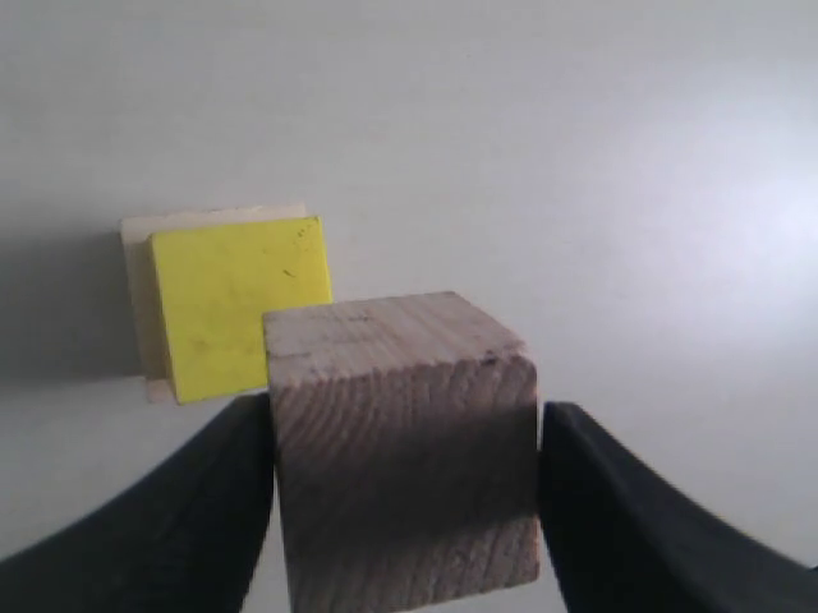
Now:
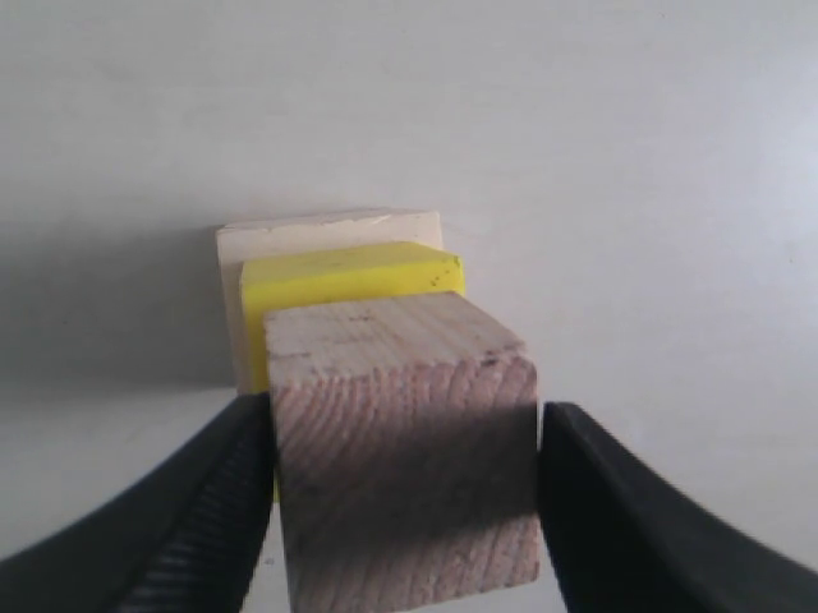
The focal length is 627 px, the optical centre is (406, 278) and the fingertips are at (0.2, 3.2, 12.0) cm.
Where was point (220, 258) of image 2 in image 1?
[125, 249]
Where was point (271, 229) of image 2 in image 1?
[166, 216]
